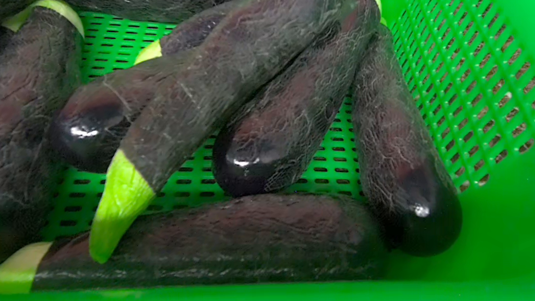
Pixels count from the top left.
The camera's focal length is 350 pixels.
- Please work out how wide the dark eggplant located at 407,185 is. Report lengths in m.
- I'd say 0.034 metres.
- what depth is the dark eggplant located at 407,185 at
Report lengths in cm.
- Approximately 14.2 centimetres.
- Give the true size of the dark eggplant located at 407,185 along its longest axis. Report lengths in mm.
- Best guess, 102 millimetres.
